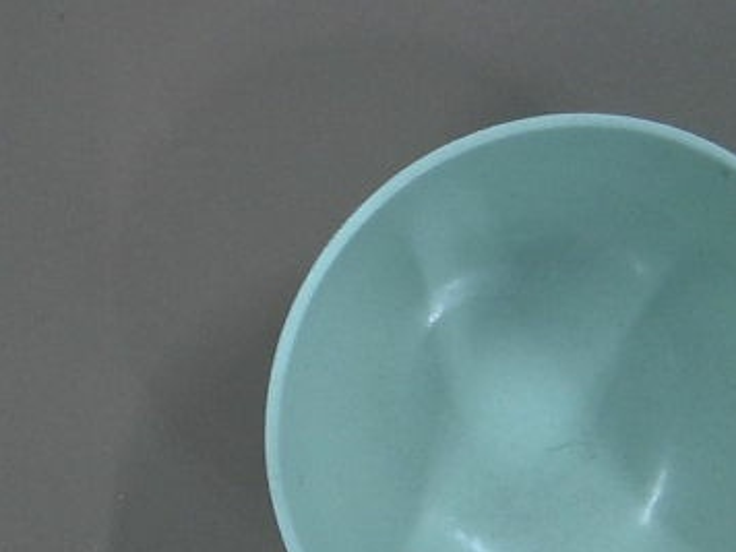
Prompt: closer to camera: the point at [687, 158] or the point at [493, 478]?
Response: the point at [687, 158]

Prompt: Looking at this photo, what's the depth of the point at [29, 358]? Use millimetres.
Response: approximately 248 millimeters

Prompt: How far is it from the point at [654, 271] over to the point at [687, 158]? Use millimetres.
Response: approximately 46 millimeters

